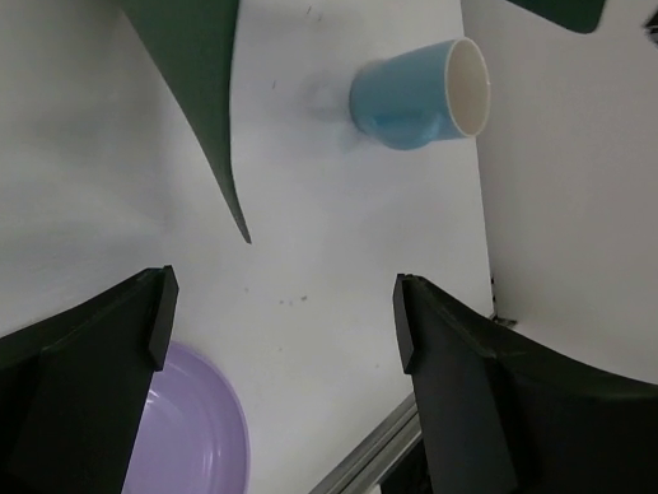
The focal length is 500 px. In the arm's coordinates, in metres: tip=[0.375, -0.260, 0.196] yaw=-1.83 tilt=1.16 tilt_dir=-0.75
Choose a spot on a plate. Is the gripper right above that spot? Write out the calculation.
Plate: at (187, 476)
Spot straight below the gripper: (49, 268)
Gap right in the image ≈ 0.094 m
Gap up in the image ≈ -0.141 m
Image right, in the arm's axes = (cos(yaw), sin(yaw)) = (cos(-1.83), sin(-1.83)) = (-0.256, -0.967)
Image up, in the arm's axes = (-sin(yaw), cos(yaw)) = (0.967, -0.256)
Move = gap right · image right + gap up · image up = 0.094 · (-0.256, -0.967) + (-0.141) · (0.967, -0.256) = (-0.160, -0.055) m
Target = tip + move = (0.375, -0.260) + (-0.160, -0.055) = (0.215, -0.315) m
Length of the move = √((-0.160)² + (-0.055)²) = 0.169 m
Lined up (within 0.02 m)? 0.169 ≥ 0.02, so no
